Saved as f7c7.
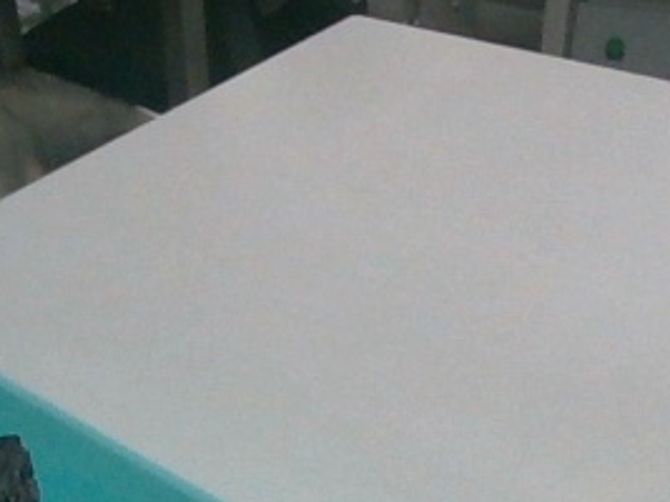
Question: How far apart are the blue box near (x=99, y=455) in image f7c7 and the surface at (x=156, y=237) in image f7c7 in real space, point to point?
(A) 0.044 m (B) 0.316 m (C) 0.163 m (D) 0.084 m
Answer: (B) 0.316 m

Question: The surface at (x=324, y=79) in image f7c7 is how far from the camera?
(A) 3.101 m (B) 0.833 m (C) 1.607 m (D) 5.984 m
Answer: (B) 0.833 m

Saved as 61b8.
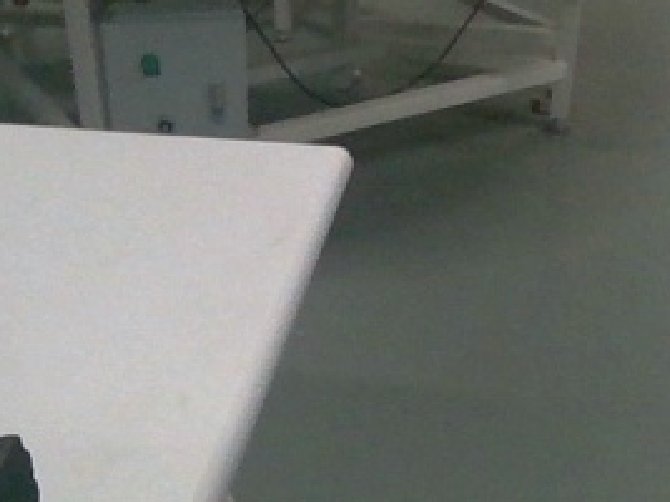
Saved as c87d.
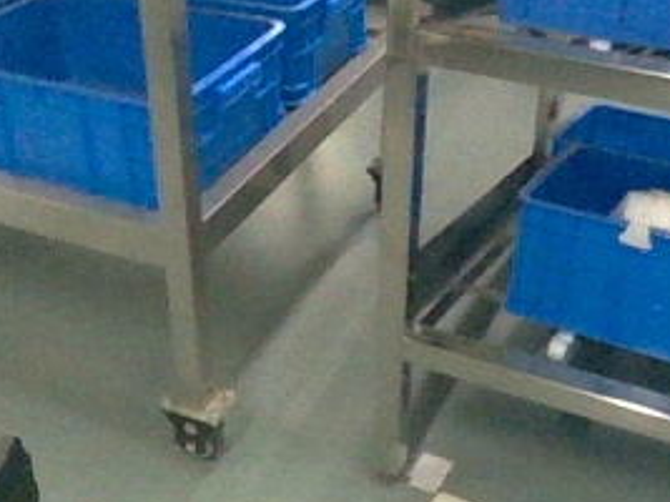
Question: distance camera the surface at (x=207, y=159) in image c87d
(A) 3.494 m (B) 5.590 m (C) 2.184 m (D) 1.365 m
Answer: (D) 1.365 m

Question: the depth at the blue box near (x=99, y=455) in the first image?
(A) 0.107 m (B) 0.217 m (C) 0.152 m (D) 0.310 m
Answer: (D) 0.310 m

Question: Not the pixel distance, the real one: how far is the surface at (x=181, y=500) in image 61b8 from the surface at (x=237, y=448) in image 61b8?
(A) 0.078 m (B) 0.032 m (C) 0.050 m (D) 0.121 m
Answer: (C) 0.050 m

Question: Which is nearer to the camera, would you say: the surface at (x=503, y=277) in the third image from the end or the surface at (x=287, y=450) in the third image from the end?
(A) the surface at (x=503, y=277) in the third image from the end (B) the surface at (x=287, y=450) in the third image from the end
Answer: (B) the surface at (x=287, y=450) in the third image from the end

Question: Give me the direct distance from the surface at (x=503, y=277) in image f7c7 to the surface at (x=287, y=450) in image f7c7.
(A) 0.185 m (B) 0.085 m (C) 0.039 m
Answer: (A) 0.185 m

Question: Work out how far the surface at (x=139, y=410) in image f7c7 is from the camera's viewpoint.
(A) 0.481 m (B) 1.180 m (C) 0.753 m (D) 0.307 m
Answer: (A) 0.481 m

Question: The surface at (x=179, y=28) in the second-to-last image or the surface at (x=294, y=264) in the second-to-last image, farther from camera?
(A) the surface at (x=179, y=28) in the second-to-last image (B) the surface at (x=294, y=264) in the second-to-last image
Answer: (A) the surface at (x=179, y=28) in the second-to-last image

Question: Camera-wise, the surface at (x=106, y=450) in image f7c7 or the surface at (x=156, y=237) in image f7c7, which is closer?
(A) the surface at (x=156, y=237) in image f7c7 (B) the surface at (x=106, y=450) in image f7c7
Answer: (B) the surface at (x=106, y=450) in image f7c7

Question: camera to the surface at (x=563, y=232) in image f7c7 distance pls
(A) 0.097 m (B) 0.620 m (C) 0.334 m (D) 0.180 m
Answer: (B) 0.620 m

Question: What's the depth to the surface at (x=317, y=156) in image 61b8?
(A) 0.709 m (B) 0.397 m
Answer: (A) 0.709 m

